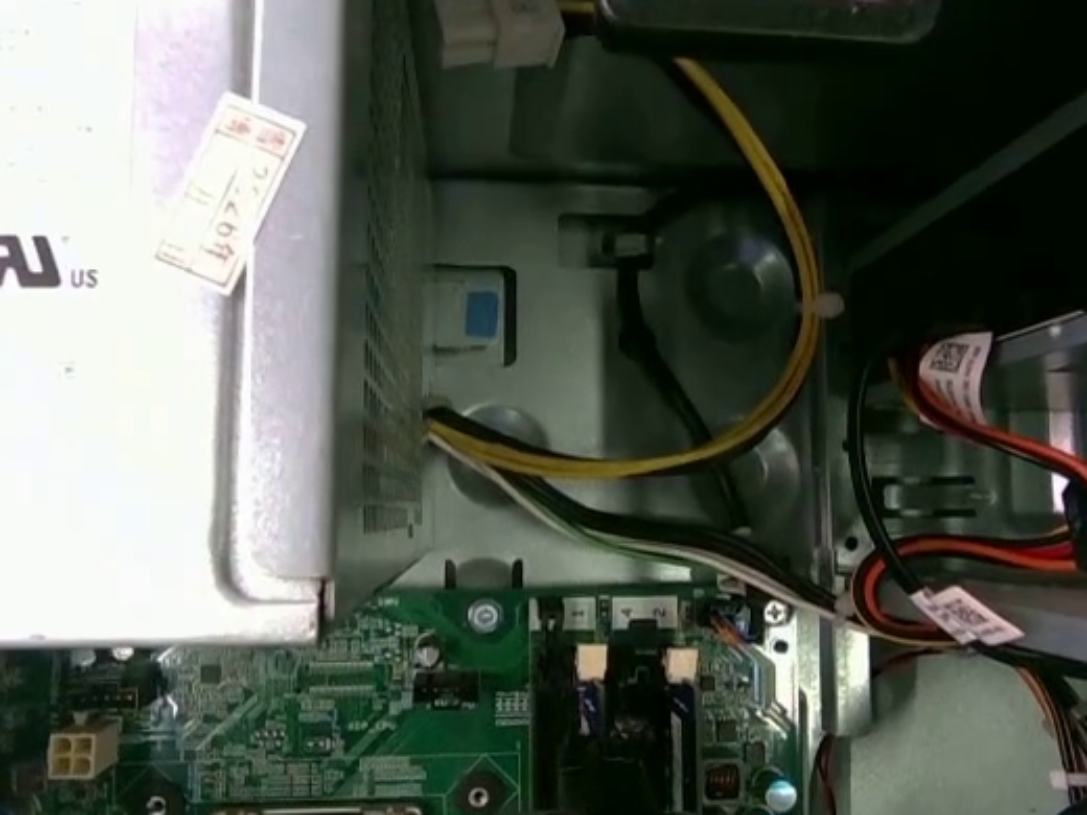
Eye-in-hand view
Which has more distance from the camera: the white clips or the white sticker?

the white clips

What is the real-world size of the white sticker at its longest?

1.4 cm

Report the point-to-point distance between the white clips at (590, 659) and the silver box at (72, 352).

14.7 cm

